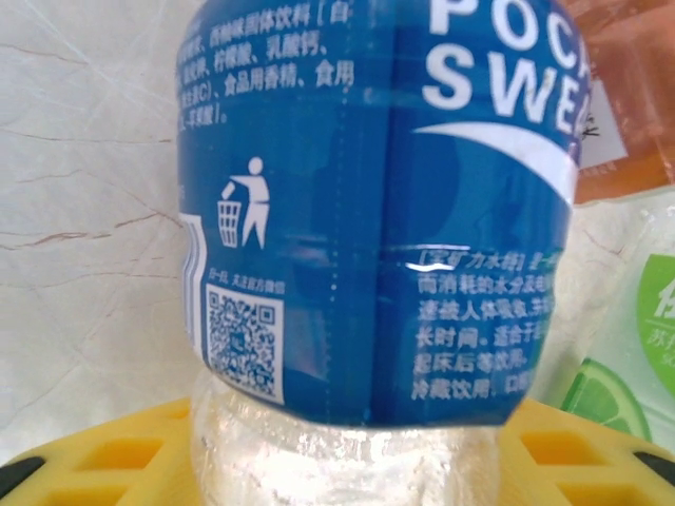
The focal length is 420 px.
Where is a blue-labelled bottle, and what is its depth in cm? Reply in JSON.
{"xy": [378, 150], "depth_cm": 5.1}
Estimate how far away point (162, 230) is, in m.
0.100
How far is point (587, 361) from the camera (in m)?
0.124
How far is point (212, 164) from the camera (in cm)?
6.0
